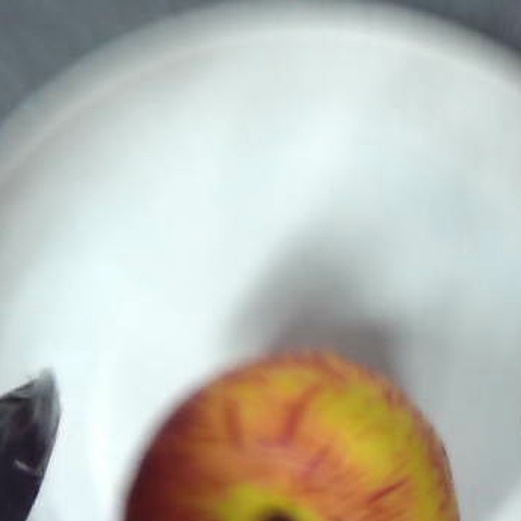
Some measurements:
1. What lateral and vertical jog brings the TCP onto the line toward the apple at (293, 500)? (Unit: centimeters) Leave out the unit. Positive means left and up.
(+0.1, -0.7)
